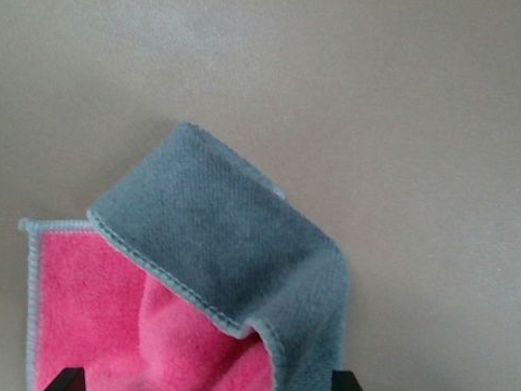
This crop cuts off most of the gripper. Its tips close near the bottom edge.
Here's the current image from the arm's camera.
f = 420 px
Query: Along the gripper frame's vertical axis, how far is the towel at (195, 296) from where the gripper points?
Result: up 2.9 centimeters
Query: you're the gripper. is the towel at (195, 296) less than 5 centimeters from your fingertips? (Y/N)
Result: Y
